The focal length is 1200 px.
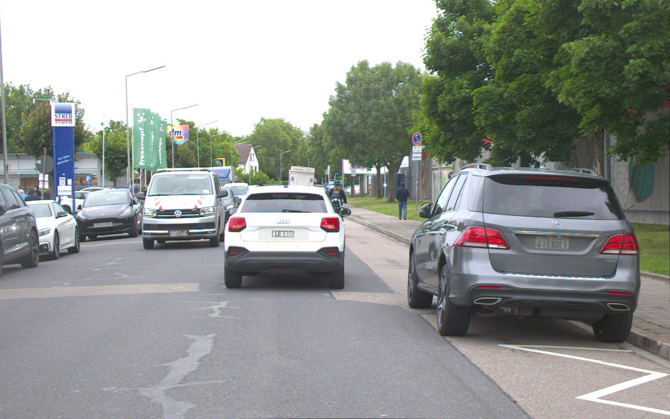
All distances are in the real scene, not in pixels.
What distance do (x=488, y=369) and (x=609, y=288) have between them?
1.87 m

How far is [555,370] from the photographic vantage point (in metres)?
10.3

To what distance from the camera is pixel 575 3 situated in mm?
25565

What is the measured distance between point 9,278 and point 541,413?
47.9ft

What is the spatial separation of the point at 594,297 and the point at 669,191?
2478 cm

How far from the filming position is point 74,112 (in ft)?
202

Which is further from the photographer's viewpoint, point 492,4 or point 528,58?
point 492,4

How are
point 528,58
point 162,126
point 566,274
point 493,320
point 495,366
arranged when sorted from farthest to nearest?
point 162,126 > point 528,58 > point 493,320 > point 566,274 > point 495,366

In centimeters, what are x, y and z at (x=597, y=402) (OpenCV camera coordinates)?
(196, 144, 882)

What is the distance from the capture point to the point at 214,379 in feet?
30.4

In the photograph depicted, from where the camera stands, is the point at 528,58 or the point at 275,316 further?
the point at 528,58

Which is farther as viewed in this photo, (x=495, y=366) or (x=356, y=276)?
(x=356, y=276)

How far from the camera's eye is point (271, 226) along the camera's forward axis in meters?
16.7

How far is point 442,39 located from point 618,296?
3228cm

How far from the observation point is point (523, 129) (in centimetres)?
3446

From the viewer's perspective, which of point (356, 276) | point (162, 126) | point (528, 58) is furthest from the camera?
point (162, 126)

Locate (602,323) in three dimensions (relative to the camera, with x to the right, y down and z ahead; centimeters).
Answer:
(263, 114, 1167)

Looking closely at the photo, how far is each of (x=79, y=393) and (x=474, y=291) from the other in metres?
4.21

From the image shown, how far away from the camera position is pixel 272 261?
1664 cm

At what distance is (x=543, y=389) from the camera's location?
30.3 feet

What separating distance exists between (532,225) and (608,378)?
6.45ft

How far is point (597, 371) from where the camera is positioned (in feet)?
33.9

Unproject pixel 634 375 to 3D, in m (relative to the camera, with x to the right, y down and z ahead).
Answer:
(2.59, 1.45, 10.26)
